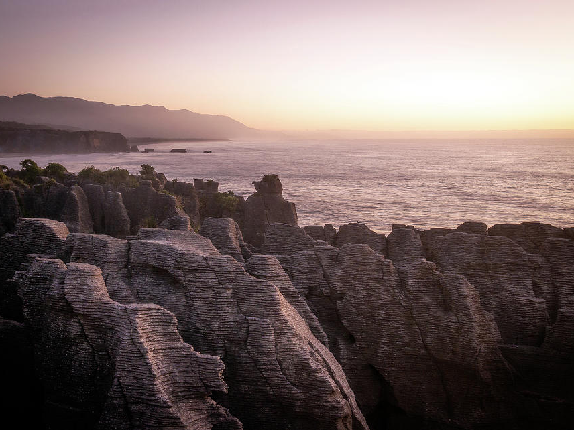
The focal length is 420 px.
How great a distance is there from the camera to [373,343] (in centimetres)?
1632

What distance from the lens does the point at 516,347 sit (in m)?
16.5

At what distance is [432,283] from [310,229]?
12.1 meters

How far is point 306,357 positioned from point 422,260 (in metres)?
6.64

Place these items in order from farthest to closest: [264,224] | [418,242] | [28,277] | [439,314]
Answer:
[264,224] > [418,242] > [439,314] > [28,277]

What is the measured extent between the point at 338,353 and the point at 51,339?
33.1 ft

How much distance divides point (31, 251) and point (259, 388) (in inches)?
403

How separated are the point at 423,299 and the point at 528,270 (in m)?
5.84

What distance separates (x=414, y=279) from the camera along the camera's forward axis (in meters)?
16.5

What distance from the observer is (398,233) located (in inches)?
862

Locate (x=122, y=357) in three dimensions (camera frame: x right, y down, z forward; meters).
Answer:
(-4.26, 3.69, 10.77)

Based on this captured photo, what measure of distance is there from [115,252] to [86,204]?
16.4 meters

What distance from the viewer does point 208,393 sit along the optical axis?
1149 centimetres

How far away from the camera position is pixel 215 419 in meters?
11.7

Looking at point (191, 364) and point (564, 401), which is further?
point (564, 401)

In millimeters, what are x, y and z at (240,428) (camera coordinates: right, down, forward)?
(-1323, 6092, 11816)

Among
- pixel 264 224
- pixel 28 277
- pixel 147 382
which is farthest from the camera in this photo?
pixel 264 224

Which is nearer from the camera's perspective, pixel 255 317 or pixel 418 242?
pixel 255 317

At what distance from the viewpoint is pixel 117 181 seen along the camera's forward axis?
48067 mm

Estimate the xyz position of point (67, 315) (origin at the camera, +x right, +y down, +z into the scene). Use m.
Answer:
(-6.22, 2.86, 11.79)

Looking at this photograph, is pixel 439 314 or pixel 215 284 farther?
pixel 439 314

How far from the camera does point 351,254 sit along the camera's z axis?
17.0 meters

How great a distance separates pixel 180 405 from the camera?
1112 cm
